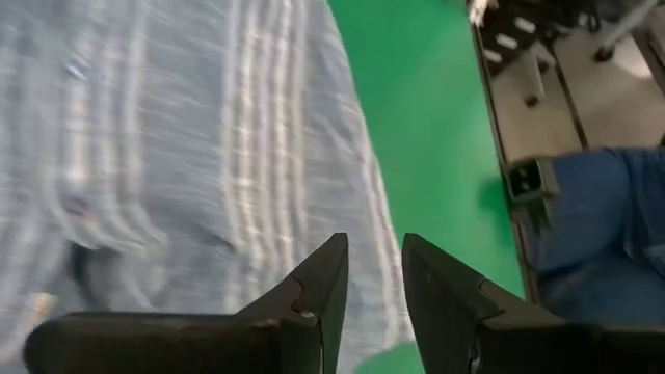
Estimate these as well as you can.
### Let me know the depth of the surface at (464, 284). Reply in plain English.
Relative to the camera, the surface at (464, 284) sits at a depth of 2.8 in.

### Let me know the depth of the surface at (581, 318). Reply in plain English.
Relative to the camera, the surface at (581, 318) sits at a depth of 20.9 in.

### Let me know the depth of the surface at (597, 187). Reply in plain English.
Relative to the camera, the surface at (597, 187) sits at a depth of 23.9 in.

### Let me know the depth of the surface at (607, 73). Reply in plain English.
Relative to the camera, the surface at (607, 73) sits at a depth of 91.7 in.

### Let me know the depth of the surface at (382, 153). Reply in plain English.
Relative to the camera, the surface at (382, 153) sits at a depth of 14.9 in.

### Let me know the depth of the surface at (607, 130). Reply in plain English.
Relative to the camera, the surface at (607, 130) sits at a depth of 81.2 in.

